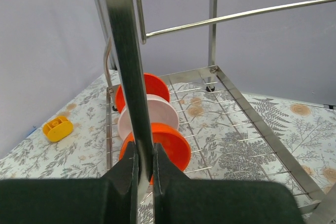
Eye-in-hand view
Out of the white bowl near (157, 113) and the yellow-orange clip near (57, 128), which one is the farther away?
The yellow-orange clip
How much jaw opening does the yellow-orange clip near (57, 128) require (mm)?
63 millimeters
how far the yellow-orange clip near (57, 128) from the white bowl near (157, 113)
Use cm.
26.4 centimeters
